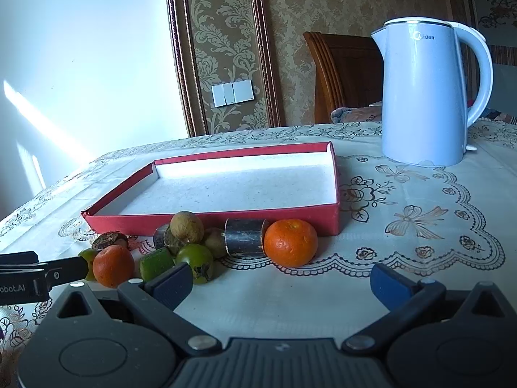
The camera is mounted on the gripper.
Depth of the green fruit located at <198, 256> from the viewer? ~20.6cm
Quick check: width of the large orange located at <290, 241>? ~4.3cm
